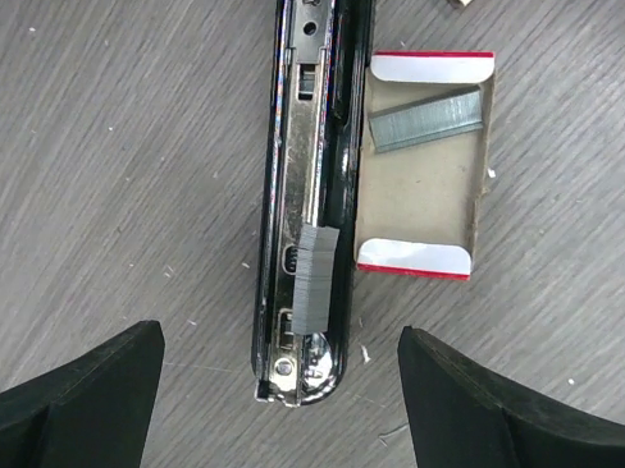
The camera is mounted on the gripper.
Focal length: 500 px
(1) Which way, and how far, should the hand shift sideways to be centered on the black-and-chrome stapler at 324,5 (mm)?
Solution: Estimate: 14 millimeters to the right.
(2) By how much should the gripper move forward to bring its tips level with the black-and-chrome stapler at 324,5 (mm)?
Solution: Approx. 76 millimeters.
